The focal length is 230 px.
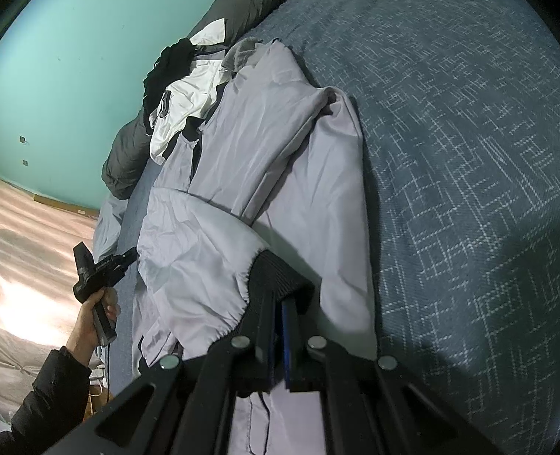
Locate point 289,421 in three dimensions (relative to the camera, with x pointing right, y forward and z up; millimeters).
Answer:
(6, 93, -108)

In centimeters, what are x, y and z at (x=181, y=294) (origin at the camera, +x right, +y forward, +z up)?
(-9.7, 20.3, -6.4)

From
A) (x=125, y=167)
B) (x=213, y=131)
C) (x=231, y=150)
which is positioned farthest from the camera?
(x=125, y=167)

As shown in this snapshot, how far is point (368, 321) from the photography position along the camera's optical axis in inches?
3.95

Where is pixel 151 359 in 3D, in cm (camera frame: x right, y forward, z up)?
(-19.6, 26.4, -19.9)

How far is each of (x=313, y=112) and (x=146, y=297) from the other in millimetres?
411

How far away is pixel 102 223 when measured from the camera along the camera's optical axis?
1.337 m

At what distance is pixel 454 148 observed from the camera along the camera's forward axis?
0.320 feet

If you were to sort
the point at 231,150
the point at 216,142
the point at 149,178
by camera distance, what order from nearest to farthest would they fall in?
the point at 231,150
the point at 216,142
the point at 149,178

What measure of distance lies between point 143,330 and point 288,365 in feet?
1.341

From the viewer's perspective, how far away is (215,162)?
294 mm

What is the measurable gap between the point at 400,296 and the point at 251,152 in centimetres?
18.7

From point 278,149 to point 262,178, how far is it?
2.9cm

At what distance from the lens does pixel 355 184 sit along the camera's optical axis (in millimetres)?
133

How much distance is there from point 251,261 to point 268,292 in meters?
0.039

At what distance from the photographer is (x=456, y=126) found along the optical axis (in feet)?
0.321

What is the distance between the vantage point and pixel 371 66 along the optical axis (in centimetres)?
16.8

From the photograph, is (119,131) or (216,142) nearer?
(216,142)

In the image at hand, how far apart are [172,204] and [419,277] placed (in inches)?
13.73

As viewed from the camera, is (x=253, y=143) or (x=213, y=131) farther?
(x=213, y=131)

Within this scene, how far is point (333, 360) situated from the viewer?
66mm

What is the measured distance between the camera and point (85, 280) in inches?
12.34

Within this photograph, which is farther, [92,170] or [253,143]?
[92,170]
